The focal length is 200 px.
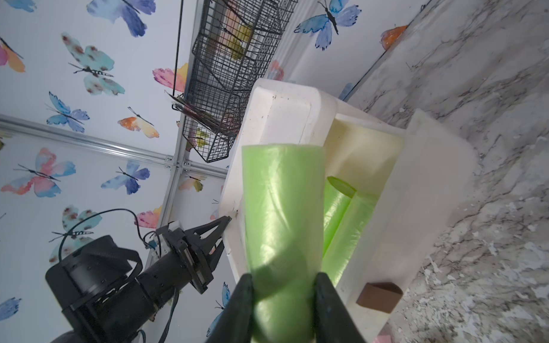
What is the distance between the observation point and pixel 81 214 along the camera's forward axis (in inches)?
23.99

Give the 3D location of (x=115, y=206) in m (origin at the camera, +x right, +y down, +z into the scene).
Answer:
(-0.512, 0.105, 0.654)

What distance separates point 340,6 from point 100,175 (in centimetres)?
82.8

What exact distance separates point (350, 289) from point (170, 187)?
2.323 ft

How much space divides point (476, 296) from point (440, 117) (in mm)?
247

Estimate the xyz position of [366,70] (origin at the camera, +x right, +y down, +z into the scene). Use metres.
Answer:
(0.248, -0.252, 0.533)

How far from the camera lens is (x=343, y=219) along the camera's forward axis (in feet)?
0.668

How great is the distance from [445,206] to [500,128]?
20.6 centimetres

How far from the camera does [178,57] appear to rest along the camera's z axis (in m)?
0.481

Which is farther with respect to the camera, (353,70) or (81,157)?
(81,157)

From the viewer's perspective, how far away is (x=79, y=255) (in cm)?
25.7

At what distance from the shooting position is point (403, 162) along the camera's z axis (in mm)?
144

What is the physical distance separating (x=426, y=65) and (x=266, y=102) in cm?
30.9

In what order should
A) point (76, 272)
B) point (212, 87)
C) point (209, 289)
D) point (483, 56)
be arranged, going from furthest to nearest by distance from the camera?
point (209, 289) → point (212, 87) → point (483, 56) → point (76, 272)

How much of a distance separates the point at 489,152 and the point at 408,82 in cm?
19.4

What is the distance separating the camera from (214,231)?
1.134ft

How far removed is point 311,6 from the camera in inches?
16.67

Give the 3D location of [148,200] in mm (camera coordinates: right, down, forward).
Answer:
(-437, 93, 702)

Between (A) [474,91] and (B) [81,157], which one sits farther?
(B) [81,157]

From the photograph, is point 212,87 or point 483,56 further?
point 212,87

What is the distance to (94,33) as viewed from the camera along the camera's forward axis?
1.451 feet

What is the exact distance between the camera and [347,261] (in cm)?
18.8

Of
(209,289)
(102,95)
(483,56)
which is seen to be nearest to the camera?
(483,56)
